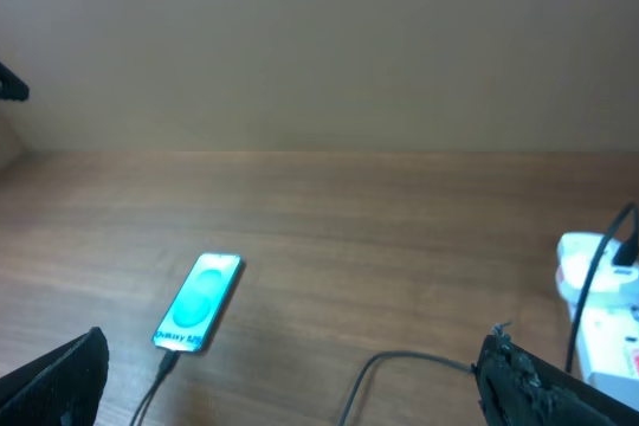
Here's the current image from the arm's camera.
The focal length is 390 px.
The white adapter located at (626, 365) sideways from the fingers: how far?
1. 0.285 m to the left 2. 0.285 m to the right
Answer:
2. 0.285 m to the right
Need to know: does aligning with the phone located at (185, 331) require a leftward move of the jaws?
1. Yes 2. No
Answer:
1. Yes
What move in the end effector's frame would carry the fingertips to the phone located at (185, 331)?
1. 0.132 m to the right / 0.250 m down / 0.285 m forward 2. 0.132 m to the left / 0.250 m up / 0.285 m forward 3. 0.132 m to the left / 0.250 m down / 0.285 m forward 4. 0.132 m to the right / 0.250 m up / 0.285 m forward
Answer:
3. 0.132 m to the left / 0.250 m down / 0.285 m forward
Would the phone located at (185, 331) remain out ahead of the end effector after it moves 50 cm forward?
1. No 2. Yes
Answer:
1. No
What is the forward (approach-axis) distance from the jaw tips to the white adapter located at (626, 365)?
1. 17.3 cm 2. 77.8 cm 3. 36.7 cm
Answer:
1. 17.3 cm
